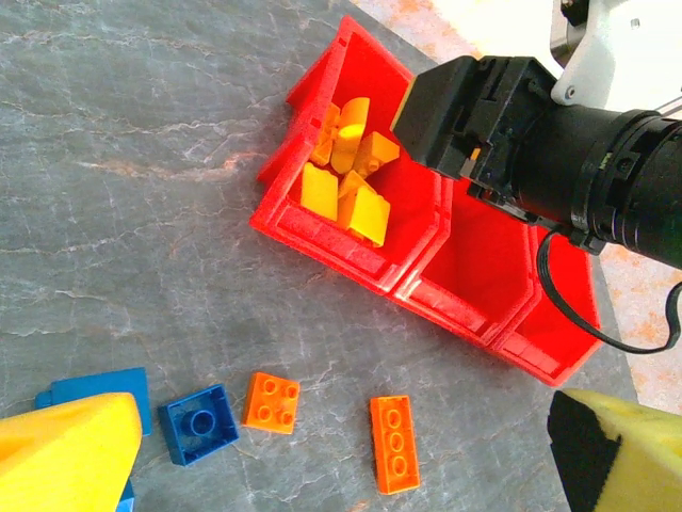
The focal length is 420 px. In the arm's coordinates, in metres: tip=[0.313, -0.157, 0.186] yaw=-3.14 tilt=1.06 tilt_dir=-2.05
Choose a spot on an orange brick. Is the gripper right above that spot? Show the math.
Orange brick: pixel (273, 395)
Where the gripper would land: (134, 433)
Gap right in the picture ≈ 0.075 m
Gap up in the picture ≈ 0.023 m
Picture right, in the arm's axes = (cos(yaw), sin(yaw)) = (cos(-3.14), sin(-3.14)) = (-1.000, -0.002)
Picture up, in the arm's axes = (-sin(yaw), cos(yaw)) = (0.002, -1.000)
Move = gap right × picture right + gap up × picture up = 0.075 × (-1.000, -0.002) + 0.023 × (0.002, -1.000) = (-0.075, -0.023) m
New position = tip + move = (0.313, -0.157) + (-0.075, -0.023) = (0.238, -0.180) m
Length of the move = √((-0.075)² + (-0.023)²) = 0.078 m
Lined up (within 0.02 m)? 0.078 ≥ 0.02, so no
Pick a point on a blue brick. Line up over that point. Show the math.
Blue brick: pixel (197, 424)
Where the gripper would land: (134, 433)
Gap right in the picture ≈ 0.028 m
Gap up in the picture ≈ 0.005 m
Picture right, in the arm's axes = (cos(yaw), sin(yaw)) = (cos(-3.14), sin(-3.14)) = (-1.000, -0.002)
Picture up, in the arm's axes = (-sin(yaw), cos(yaw)) = (0.002, -1.000)
Move = gap right × picture right + gap up × picture up = 0.028 × (-1.000, -0.002) + 0.005 × (0.002, -1.000) = (-0.028, -0.005) m
New position = tip + move = (0.313, -0.157) + (-0.028, -0.005) = (0.285, -0.162) m
Length of the move = √((-0.028)² + (-0.005)²) = 0.028 m
Lined up already (within 0.02 m)? 0.028 ≥ 0.02, so no
